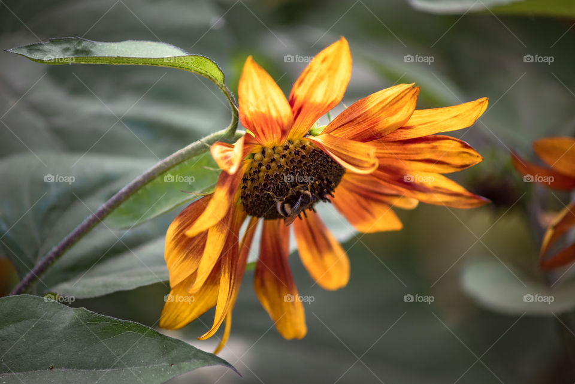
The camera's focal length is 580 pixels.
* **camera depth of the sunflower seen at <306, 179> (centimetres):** 19.0
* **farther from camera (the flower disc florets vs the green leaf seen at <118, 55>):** flower disc florets
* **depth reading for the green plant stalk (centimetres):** 17.1
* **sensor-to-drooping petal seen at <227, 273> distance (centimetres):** 17.8
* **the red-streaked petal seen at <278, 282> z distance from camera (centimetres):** 21.3
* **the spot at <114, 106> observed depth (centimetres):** 27.7
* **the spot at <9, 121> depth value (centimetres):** 26.2
